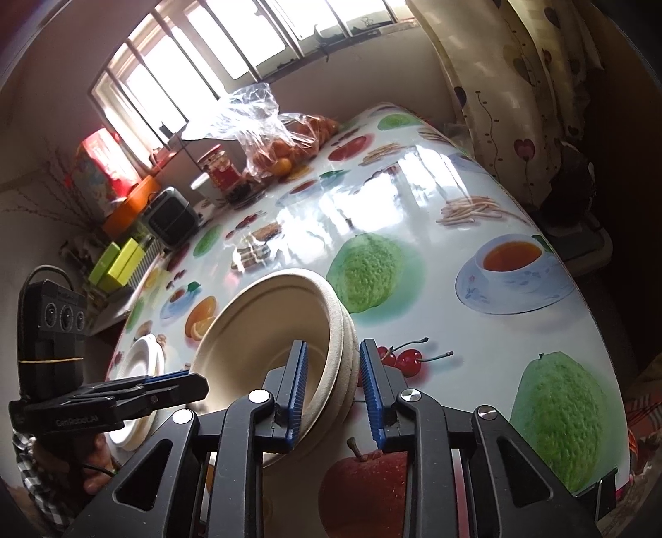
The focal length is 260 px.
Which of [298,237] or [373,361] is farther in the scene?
[298,237]

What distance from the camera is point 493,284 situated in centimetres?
15.0

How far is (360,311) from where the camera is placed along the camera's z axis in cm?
19.8

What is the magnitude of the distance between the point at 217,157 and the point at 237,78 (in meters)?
0.397

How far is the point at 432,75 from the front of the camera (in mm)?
475

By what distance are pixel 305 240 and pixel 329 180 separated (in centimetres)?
13.4

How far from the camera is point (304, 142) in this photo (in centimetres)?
46.2

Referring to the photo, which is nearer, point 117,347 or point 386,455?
point 386,455

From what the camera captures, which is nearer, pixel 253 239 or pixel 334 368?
pixel 334 368

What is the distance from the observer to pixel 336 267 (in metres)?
0.244

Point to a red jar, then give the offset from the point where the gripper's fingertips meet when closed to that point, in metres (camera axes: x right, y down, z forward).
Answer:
(221, 169), offset (-0.234, -0.276, 0.342)

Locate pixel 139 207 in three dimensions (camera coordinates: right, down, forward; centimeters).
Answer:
(-65.6, -25.8, 66.8)

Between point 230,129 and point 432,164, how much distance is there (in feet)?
1.505

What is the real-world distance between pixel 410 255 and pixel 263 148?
41.7cm

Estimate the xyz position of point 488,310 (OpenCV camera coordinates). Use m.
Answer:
(0.101, 0.018, 0.142)

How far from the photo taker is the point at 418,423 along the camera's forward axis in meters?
0.064

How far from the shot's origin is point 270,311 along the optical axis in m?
0.185

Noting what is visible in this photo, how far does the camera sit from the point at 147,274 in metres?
0.649
